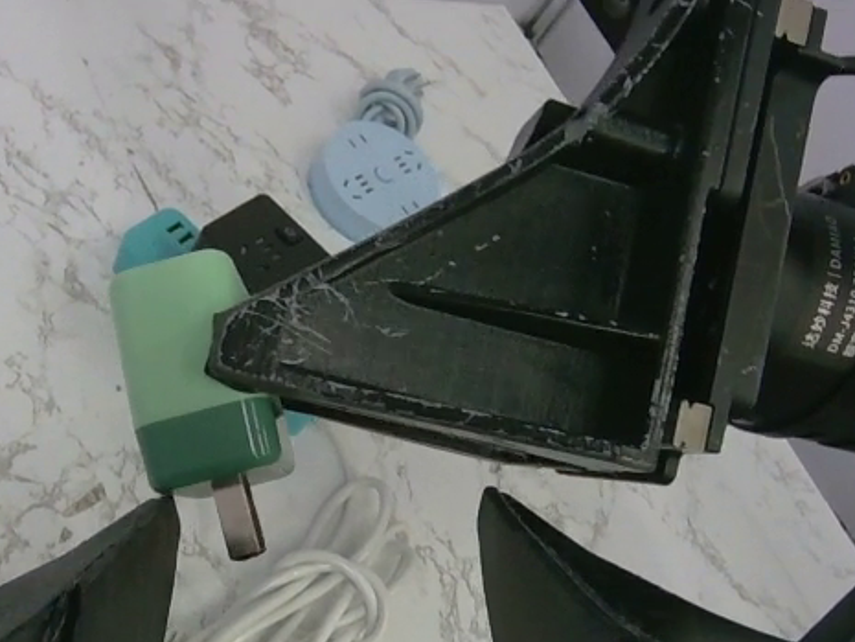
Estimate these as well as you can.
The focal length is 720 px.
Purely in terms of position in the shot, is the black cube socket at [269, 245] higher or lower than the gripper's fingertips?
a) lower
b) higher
b)
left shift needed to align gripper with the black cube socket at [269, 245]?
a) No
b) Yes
b)
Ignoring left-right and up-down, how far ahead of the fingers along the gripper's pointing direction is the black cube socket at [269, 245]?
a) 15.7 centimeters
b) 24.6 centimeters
b)
